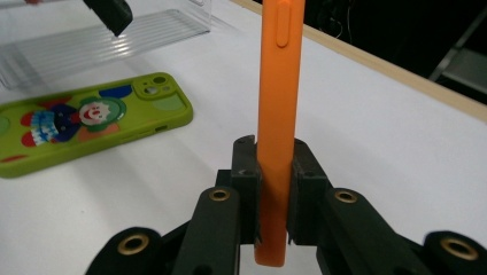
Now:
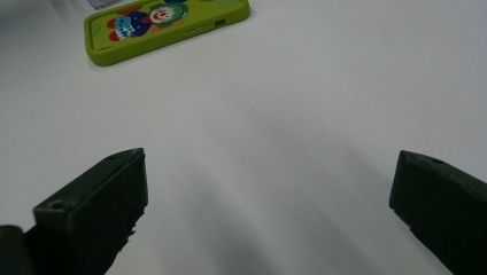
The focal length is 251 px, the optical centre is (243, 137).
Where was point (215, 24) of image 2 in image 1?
[155, 130]
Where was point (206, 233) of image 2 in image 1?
out of view
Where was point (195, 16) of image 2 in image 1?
[134, 122]
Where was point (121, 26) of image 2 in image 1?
[39, 125]
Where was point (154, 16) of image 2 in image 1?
[85, 114]
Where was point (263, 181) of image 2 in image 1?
out of view
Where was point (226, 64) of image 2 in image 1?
[166, 184]
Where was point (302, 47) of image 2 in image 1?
hidden
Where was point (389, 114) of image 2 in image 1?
hidden
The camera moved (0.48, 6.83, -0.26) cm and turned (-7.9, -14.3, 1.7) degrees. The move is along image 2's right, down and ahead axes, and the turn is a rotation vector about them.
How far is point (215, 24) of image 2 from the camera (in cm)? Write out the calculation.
Same point in image 1: (155, 130)
Lens distortion: small
With the camera's turn undone = (155, 130) rotated by (7.9, 14.3, -1.7) degrees = (220, 98)
Parallax in y = 98 - 24 = 74 px
Pixels from centre = 98 - 137 = -39 px
Depth = (focal length * move down - pixels from centre * move ahead) / parallax = (251 * 6.83 - (-39) * (-0.26)) / 74 = (1714.33 - 10.14) / 74 = 1704.19 / 74 = 23.0 cm
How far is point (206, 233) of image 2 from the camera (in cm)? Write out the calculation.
Same point in image 1: out of view, so can't triangulate
Depth by eye ~ 12.7 cm
